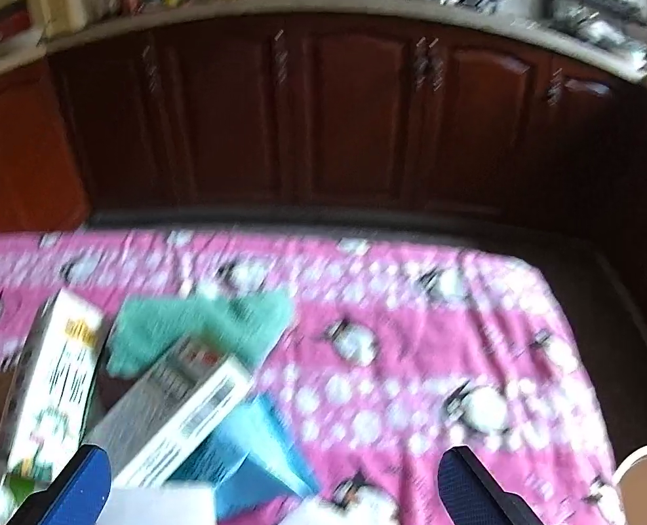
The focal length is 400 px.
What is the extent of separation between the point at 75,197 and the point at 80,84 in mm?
426

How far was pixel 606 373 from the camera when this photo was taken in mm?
934

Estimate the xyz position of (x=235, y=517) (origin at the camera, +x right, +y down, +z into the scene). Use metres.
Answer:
(-0.049, 0.148, 0.199)

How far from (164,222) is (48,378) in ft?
4.197

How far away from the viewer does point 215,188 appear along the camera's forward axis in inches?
52.81

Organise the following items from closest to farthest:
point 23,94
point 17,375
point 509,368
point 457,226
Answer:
point 17,375
point 509,368
point 23,94
point 457,226

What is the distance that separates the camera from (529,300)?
1.179 ft

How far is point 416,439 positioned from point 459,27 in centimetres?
115.3

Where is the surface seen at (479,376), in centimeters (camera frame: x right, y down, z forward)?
(12.3, 8.2, 28.9)

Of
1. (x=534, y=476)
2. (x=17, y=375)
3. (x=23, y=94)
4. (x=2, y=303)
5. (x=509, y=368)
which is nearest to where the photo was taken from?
(x=17, y=375)

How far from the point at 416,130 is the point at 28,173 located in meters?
1.207

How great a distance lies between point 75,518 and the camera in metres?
0.070

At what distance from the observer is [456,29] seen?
0.996 metres

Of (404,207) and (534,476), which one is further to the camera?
(404,207)

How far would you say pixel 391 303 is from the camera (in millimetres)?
352

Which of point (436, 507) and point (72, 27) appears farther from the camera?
point (72, 27)

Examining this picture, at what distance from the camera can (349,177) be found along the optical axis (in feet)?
4.303

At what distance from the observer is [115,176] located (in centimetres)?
129.8

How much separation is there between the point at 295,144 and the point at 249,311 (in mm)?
1066

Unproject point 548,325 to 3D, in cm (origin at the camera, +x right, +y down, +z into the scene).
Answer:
(21.2, 4.8, 33.4)

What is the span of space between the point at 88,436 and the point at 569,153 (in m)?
1.484

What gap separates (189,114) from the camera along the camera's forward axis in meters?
1.179

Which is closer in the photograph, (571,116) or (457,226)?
(571,116)
